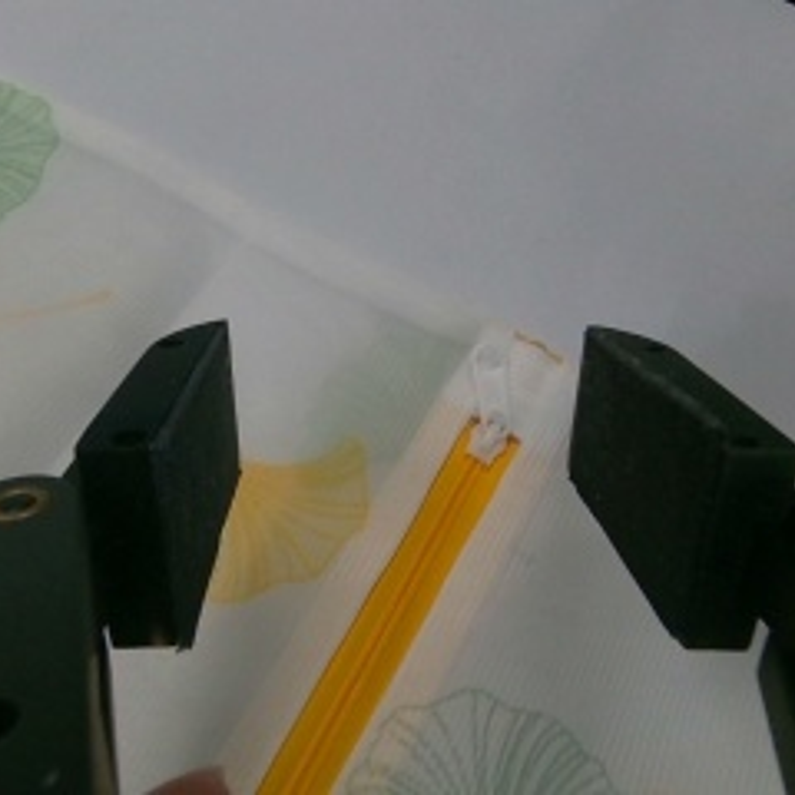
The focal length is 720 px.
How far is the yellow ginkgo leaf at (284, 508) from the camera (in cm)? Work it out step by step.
Physical span ≈ 2.5 cm
Endpoints: (276, 466), (300, 582)
Apparent span = √((300 - 276)² + (582 - 466)²) = 118 px
Distance = focal length · physical span / apparent span = 720 · 2.5 / 118 = 15.3 cm
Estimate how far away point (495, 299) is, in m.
0.183
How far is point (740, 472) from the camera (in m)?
0.077
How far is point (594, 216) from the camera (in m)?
0.204
